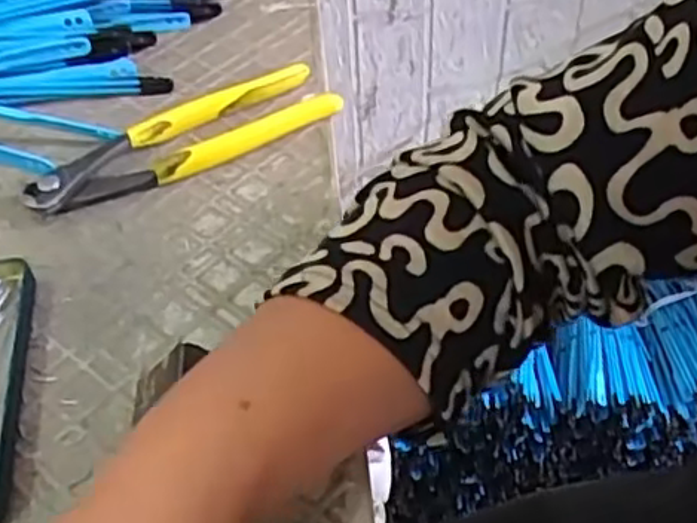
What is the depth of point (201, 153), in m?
0.428
